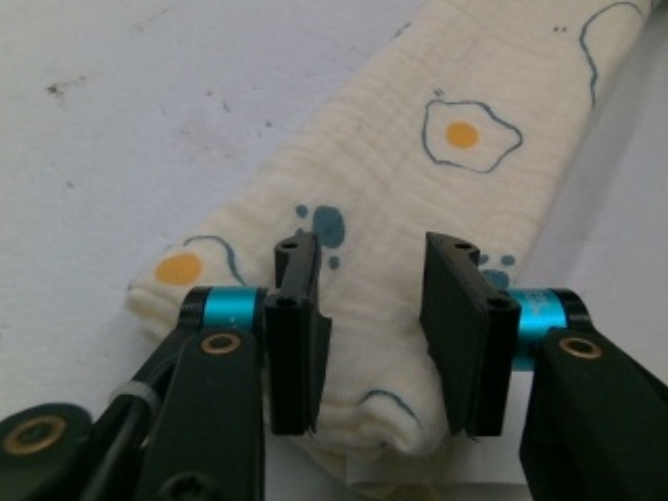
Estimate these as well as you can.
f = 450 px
**Question:** From the camera, how far is the spot at column 345, row 297? [m] Round it.
**Answer:** 0.10 metres

**Question:** From the camera, how far is the spot at column 322, row 282? [m] Round it.
**Answer:** 0.10 metres

**Question:** From the camera, how far is the spot at column 111, row 174? [m] Round it.
**Answer:** 0.14 metres

**Question:** From the camera, how far is the spot at column 142, row 295? [m] Round it.
**Answer:** 0.09 metres

**Question:** From the camera, how far is the spot at column 61, row 259? [m] Round it.
**Answer:** 0.12 metres

**Question:** From the camera, how far is the spot at column 226, row 443? [m] Round it.
**Answer:** 0.05 metres

